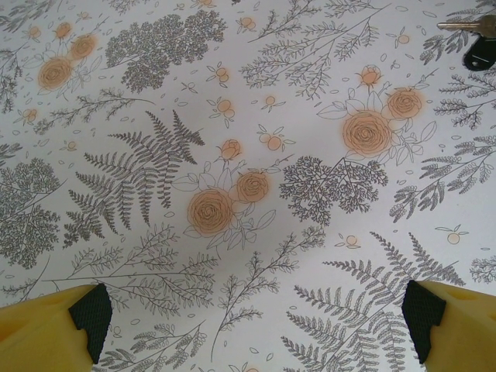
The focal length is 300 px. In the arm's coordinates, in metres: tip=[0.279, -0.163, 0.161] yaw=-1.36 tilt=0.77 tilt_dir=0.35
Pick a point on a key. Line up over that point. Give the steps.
Key: at (477, 27)
Spot straight below the gripper: (282, 288)
Gap right in the picture ≈ 0.181 m
Gap up in the picture ≈ 0.214 m
Picture right, in the arm's axes = (cos(yaw), sin(yaw)) = (cos(-1.36), sin(-1.36)) = (0.209, -0.978)
Picture up, in the arm's axes = (-sin(yaw), cos(yaw)) = (0.978, 0.209)
Move = gap right × picture right + gap up × picture up = 0.181 × (0.209, -0.978) + 0.214 × (0.978, 0.209) = (0.247, -0.132) m
Goal = tip + move = (0.279, -0.163) + (0.247, -0.132) = (0.526, -0.295) m
Length of the move = √(0.247² + (-0.132)²) = 0.280 m
Lined up to begin with (within 0.02 m)? 0.280 ≥ 0.02, so no
